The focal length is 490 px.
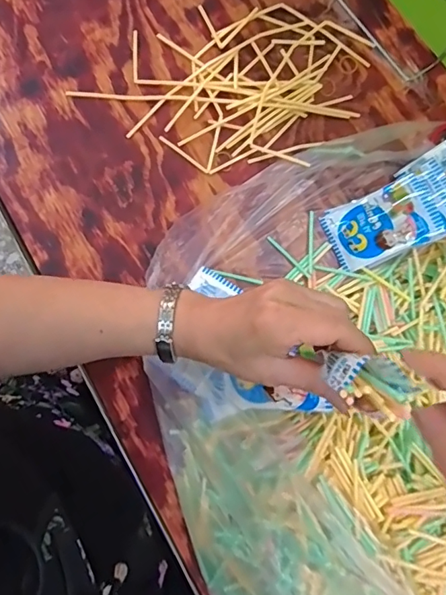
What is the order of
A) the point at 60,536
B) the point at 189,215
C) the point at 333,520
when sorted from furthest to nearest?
the point at 189,215, the point at 333,520, the point at 60,536

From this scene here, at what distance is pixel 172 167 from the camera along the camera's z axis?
1.696ft

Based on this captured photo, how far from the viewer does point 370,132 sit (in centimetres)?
52.1

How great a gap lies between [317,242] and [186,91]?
21.8 cm

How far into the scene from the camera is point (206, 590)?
483 millimetres

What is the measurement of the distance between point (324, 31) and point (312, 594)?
0.554 metres

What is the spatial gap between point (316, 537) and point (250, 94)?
0.425m

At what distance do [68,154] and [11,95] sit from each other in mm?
96

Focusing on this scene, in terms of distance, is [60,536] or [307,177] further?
[307,177]

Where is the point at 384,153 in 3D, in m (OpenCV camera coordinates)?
(0.172, -0.159, 0.521)

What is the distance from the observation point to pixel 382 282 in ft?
1.682

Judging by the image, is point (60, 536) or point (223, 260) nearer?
point (60, 536)

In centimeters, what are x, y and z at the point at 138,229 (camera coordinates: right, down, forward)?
(-9.0, -7.5, 50.9)

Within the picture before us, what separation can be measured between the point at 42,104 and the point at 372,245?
385 mm

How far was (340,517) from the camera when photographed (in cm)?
43.2

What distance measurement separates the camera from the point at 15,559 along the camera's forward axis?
0.246 m

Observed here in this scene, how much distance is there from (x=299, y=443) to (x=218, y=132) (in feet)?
1.056

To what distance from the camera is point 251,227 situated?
512 mm

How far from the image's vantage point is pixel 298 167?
1.667ft

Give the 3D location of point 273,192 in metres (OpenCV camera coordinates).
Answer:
(0.052, -0.114, 0.512)

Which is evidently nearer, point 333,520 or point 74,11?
point 333,520

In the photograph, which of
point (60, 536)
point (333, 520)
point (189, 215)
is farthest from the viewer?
point (189, 215)

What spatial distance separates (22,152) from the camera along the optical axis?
0.506 m
